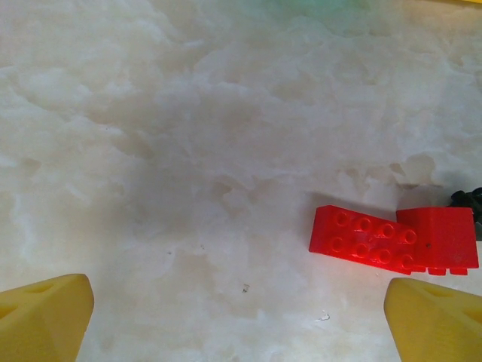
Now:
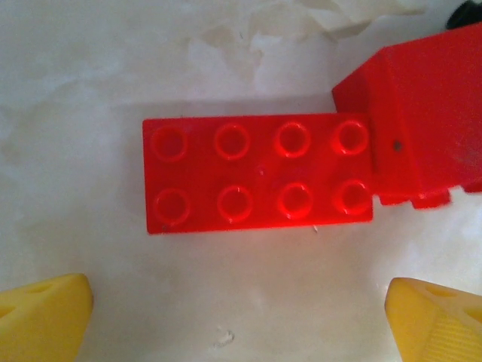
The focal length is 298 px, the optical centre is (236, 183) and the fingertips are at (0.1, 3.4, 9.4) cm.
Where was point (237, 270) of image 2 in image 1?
[338, 283]
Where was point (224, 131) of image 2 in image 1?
[362, 220]
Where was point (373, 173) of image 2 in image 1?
[414, 254]
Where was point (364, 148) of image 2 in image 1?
[414, 242]
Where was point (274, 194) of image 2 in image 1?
[375, 251]
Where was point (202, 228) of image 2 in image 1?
[344, 257]
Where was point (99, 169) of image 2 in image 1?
[288, 216]
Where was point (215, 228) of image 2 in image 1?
[349, 258]
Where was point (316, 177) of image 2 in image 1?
[393, 249]
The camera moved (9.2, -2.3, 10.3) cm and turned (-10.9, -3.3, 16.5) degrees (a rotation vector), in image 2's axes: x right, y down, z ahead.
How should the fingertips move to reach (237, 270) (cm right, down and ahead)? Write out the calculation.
Same point in image 1: (338, 283)
Lens distortion: small
Without the rotation = (338, 283) rotated by (10.9, 3.3, -16.5) degrees = (370, 191)
Shift in x = 370 - 237 = 133 px
Pixels from centre = 370 - 236 = 134 px
Depth = (focal length * move right - pixels from centre * move ahead) / shift = (298 * 9.2 - 134 * 10.3) / 133 = (2741.6 - 1380.2) / 133 = 1361.4 / 133 = 10.2 cm
Right of the camera = (x - centre x) * depth / focal length = (237 - 236) * 10.2 / 298 = 0.0 cm
Down from the camera = (y - centre y) * depth / focal length = (270 - 183) * 10.2 / 298 = 3.0 cm
From the fingertips = (right, down, depth) - fingertips = (0.0, 3.0, 10.2) - (0.1, 3.4, 9.4) = (-0.1, -0.4, 0.8) cm
Between the fingers? maybe
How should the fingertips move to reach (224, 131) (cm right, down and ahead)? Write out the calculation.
Same point in image 1: (362, 220)
Lens distortion: small
Without the rotation = (362, 220) rotated by (10.9, 3.3, -16.5) degrees = (381, 123)
Shift in x = 381 - 224 = 157 px
Pixels from centre = 381 - 236 = 145 px
Depth = (focal length * move right - pixels from centre * move ahead) / shift = (298 * 9.2 - 145 * 10.3) / 157 = (2741.6 - 1493.5) / 157 = 1248.1 / 157 = 7.9 cm
Right of the camera = (x - centre x) * depth / focal length = (224 - 236) * 7.9 / 298 = -0.3 cm
Down from the camera = (y - centre y) * depth / focal length = (131 - 183) * 7.9 / 298 = -1.4 cm
From the fingertips = (right, down, depth) - fingertips = (-0.3, -1.4, 7.9) - (0.1, 3.4, 9.4) = (-0.4, -4.8, -1.5) cm
Between the fingers? no
